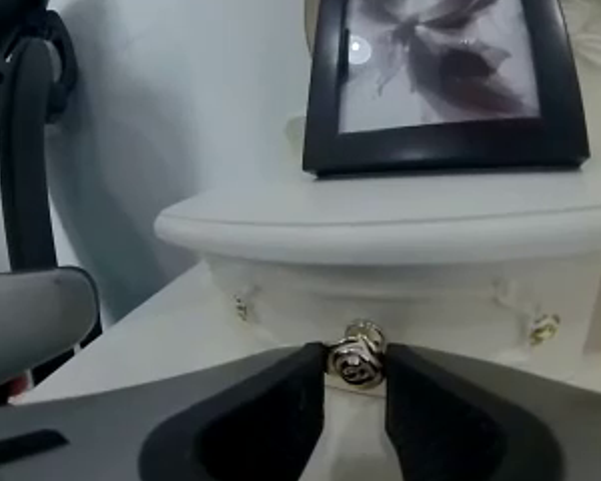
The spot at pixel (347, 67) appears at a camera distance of 12.3 cm.
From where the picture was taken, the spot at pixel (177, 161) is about 33.4 cm away.
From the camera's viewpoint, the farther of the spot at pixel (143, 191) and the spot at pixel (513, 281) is the spot at pixel (143, 191).
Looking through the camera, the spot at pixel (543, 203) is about 6.6 cm away.
